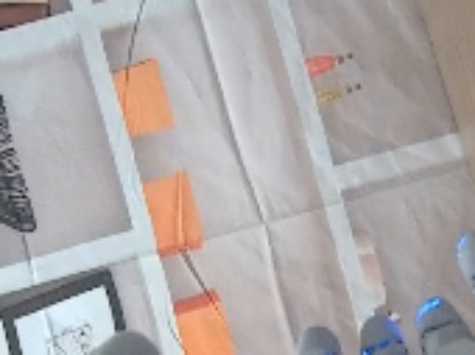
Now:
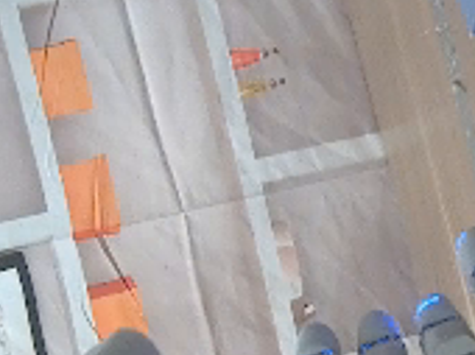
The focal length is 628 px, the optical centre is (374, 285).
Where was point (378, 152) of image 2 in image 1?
[458, 152]
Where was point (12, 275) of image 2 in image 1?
[100, 293]
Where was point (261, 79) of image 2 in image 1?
[337, 86]
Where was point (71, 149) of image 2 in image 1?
[153, 167]
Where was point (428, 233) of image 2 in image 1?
out of view
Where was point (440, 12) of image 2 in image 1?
out of view
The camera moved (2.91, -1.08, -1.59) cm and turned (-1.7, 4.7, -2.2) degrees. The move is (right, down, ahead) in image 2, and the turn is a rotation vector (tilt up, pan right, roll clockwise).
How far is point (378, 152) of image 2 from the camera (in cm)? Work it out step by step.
In image 1: (458, 152)
Lens distortion: small, but non-square pixels can throw off triangulation
Depth by eye ≈ 55.7 cm
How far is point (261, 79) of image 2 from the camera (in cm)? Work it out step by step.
In image 1: (337, 86)
Lens distortion: small, but non-square pixels can throw off triangulation
Depth by eye ≈ 54.3 cm
